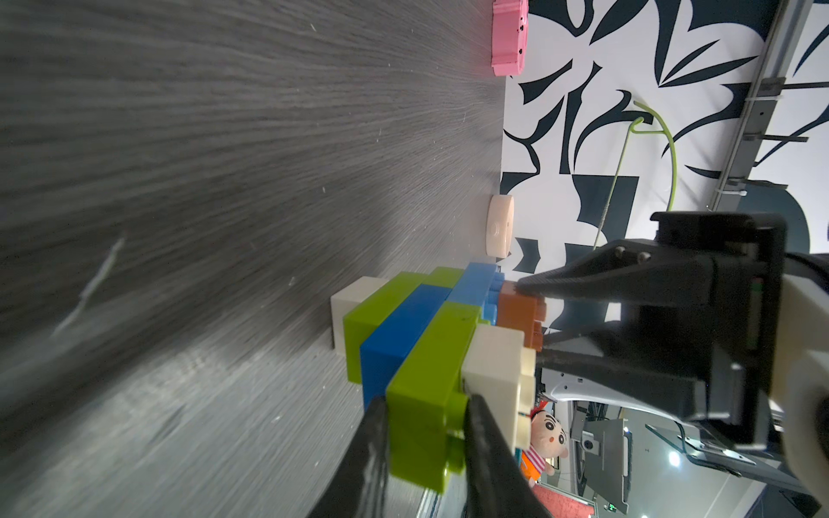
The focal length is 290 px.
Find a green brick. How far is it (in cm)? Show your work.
Location: (427, 400)
Endpoints: (387, 390), (467, 400)
Span in the image = sqrt((467 - 387)**2 + (400 - 390)**2) = 81 px
True span ~ 2.3 cm
Depth = focal length * true span / span in the image = 290 * 2.3 / 81 = 8.2 cm
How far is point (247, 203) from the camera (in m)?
0.100
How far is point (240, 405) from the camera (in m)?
0.107
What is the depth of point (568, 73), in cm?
61.7
